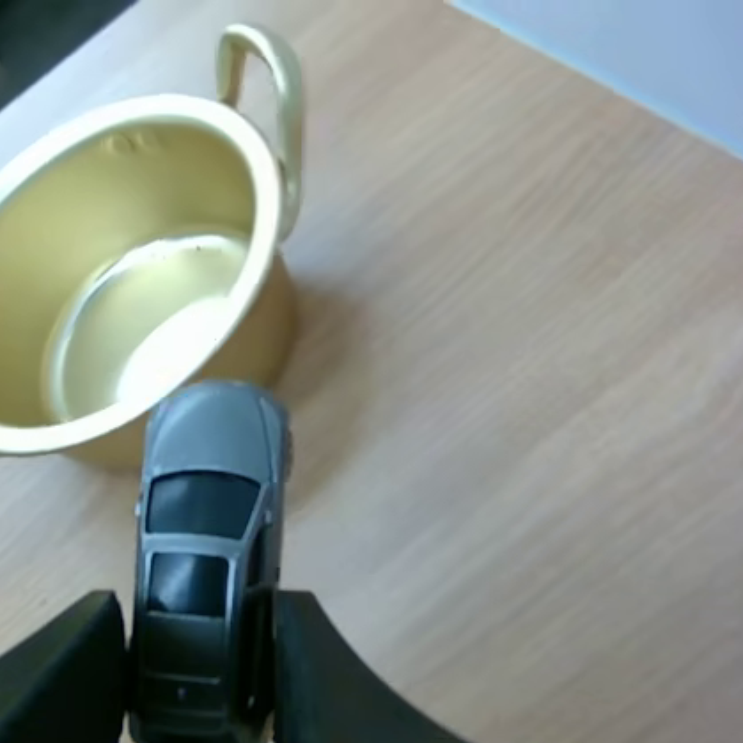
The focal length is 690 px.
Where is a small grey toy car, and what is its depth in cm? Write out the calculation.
Location: (220, 444)
Endpoints: (138, 566), (279, 576)
Size in the image = √((279 − 138)² + (576 − 566)²) = 141 px
True size ≈ 2.4 cm
Distance from the camera = focal length × true size / size in the image = 690 × 2.4 / 141 = 11.7 cm
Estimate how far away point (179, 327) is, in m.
0.322
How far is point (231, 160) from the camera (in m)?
0.278
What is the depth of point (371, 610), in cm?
23.7
